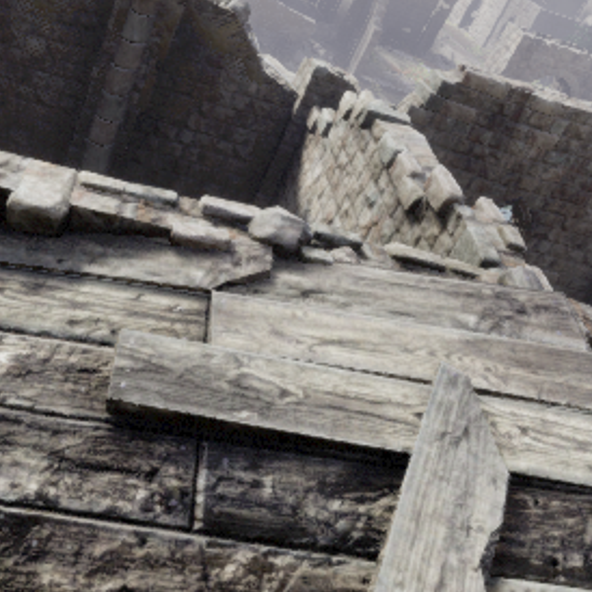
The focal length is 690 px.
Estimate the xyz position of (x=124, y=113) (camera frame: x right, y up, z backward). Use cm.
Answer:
(-397, 423, -1523)

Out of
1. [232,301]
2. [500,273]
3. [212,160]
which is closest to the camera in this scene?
[232,301]

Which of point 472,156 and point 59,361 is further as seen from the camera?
point 472,156

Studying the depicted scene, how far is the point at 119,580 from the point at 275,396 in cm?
168

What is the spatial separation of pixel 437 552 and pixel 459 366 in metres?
1.72

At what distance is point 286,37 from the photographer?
4428 centimetres

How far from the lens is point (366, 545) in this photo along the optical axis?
5.29 meters

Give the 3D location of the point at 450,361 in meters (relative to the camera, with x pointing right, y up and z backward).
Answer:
(1.26, -0.48, -6.49)

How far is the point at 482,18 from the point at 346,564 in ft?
246

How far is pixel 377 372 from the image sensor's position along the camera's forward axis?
6177 millimetres

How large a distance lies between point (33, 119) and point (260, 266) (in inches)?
443

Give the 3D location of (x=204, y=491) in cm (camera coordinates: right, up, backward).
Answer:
(-68, -131, -522)

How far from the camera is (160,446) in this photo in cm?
535

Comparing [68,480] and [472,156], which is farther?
[472,156]

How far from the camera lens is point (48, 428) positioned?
519 centimetres

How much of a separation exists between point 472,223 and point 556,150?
32.8 feet

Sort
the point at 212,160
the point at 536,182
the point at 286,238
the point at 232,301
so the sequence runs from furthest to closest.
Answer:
the point at 536,182 → the point at 212,160 → the point at 286,238 → the point at 232,301

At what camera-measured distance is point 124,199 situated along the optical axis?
6624 millimetres

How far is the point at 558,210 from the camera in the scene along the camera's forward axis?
1910 centimetres

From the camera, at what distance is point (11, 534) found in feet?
15.3

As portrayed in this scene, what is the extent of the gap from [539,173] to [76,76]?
38.2 feet

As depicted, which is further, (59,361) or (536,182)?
(536,182)

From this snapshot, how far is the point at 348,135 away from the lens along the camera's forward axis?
44.1 ft
